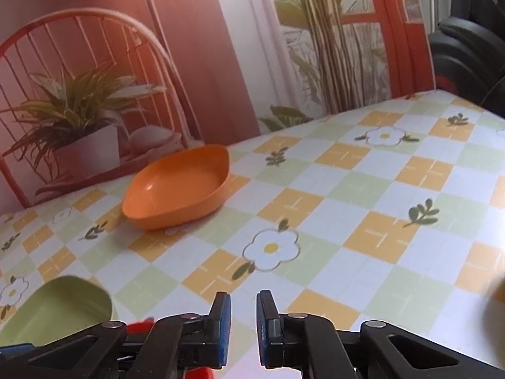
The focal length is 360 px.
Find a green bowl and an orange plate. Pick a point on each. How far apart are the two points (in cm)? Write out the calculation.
Green bowl: at (66, 305), depth ≈ 35.2 cm
Orange plate: at (180, 189), depth ≈ 48.8 cm
Offset across the image ≈ 17.4 cm
Depth offset = 48.8 − 35.2 = 13.6 cm
Straight-line distance = √(offset across the image² + depth offset²) = √(17.4² + 13.6²) = 22.1 cm
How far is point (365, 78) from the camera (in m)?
0.637
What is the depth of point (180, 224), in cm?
42.6
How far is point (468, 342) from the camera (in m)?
0.207
